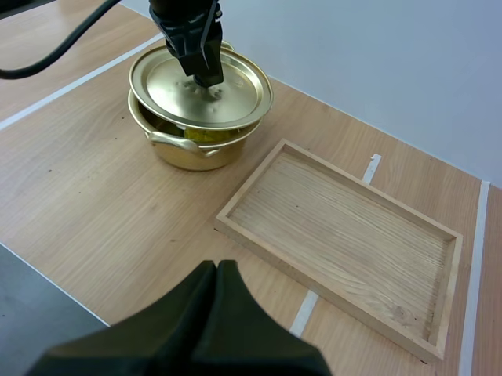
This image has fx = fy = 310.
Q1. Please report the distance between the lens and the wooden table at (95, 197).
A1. 35.9cm

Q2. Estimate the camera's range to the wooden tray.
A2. 37.6cm

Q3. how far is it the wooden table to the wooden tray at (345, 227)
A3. 30.5cm

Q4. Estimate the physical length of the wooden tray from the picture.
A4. 26.3cm

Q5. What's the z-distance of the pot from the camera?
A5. 33.4cm

